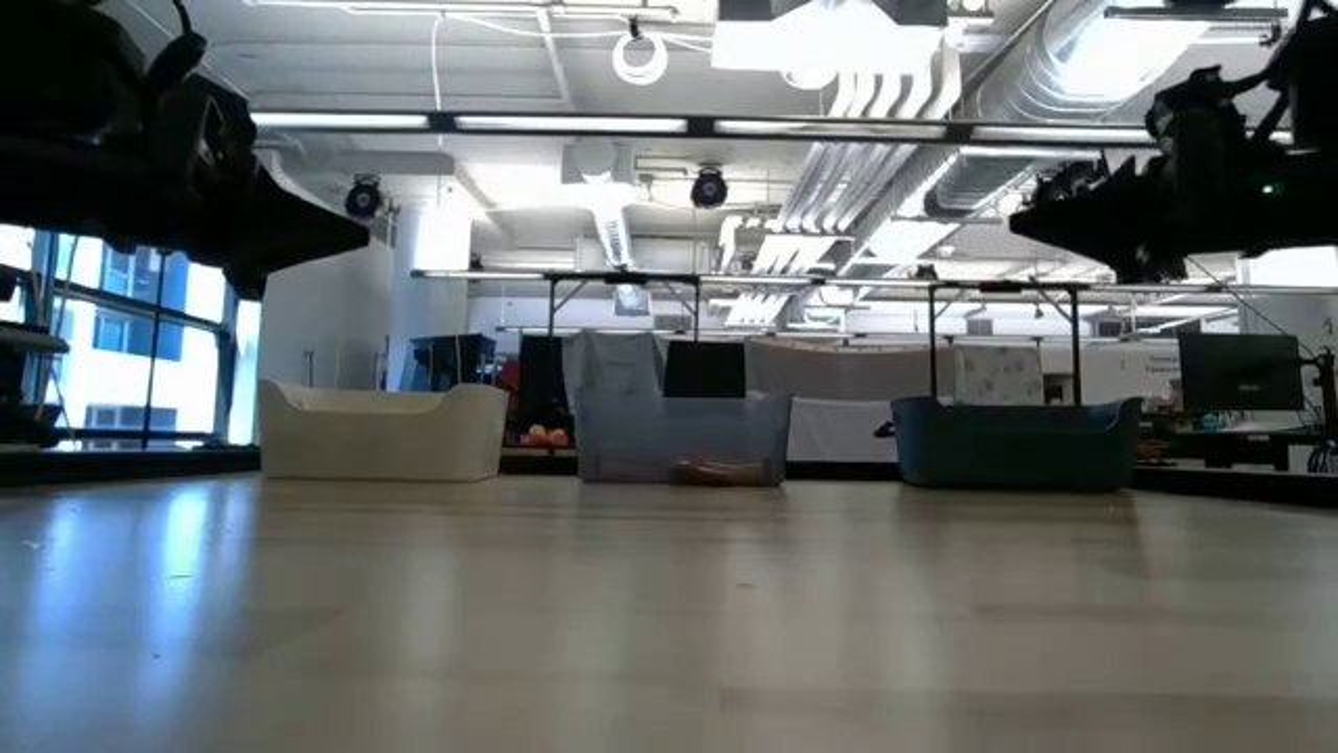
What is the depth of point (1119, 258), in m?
0.462
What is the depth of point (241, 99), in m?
0.437
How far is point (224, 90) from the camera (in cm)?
42.9
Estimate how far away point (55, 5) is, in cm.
39.1
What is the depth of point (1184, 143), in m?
0.367
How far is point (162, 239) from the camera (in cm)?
41.2
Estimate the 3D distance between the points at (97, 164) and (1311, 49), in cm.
71.7
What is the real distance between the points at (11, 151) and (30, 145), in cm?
0.9
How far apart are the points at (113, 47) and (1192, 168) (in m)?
0.630
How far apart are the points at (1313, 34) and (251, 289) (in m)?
0.701
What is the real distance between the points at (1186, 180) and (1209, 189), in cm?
1.1
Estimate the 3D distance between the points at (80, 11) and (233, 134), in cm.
9.4
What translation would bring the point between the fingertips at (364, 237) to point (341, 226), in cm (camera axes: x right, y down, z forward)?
-1.0, -0.5, -1.1
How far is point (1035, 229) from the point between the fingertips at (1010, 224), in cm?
1.9
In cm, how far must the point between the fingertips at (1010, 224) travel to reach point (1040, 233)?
2.2
